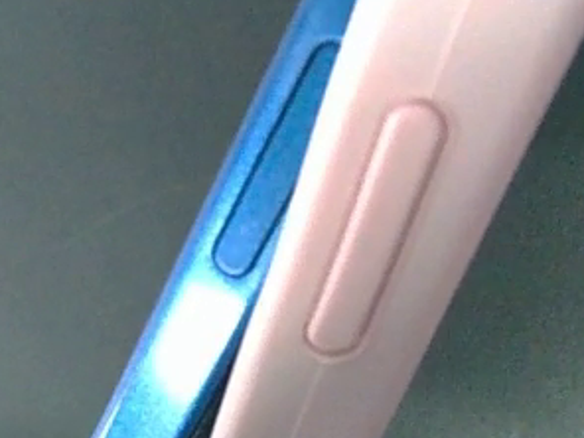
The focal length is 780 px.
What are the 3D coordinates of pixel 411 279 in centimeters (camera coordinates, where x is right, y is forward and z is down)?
(0.8, 5.3, 0.4)

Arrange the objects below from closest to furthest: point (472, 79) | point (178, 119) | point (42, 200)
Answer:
1. point (472, 79)
2. point (178, 119)
3. point (42, 200)

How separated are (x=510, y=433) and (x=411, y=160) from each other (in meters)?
0.166

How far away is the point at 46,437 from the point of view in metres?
0.362

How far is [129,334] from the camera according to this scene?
29.8 cm

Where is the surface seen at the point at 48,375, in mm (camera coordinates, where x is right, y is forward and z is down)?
(-112, 347, 72)

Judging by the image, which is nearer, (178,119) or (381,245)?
(381,245)

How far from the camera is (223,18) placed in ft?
0.750

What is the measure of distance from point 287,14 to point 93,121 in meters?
0.101

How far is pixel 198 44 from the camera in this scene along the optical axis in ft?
0.780

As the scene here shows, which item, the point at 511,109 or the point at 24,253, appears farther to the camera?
the point at 24,253

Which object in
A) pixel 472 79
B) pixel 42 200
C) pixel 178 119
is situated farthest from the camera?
pixel 42 200

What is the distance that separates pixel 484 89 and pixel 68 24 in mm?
256

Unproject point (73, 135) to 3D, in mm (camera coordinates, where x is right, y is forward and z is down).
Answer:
(-83, 292, -32)

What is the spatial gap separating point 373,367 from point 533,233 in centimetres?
13.6

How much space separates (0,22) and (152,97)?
9.5 centimetres

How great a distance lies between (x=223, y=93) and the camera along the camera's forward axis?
0.236 meters

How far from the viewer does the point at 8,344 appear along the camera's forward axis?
365 mm

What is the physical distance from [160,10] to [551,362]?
15.6 cm

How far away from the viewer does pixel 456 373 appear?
0.669 feet

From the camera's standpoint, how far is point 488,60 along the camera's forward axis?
0.047 m

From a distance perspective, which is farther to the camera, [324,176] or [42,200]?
[42,200]

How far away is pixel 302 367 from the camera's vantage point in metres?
0.055
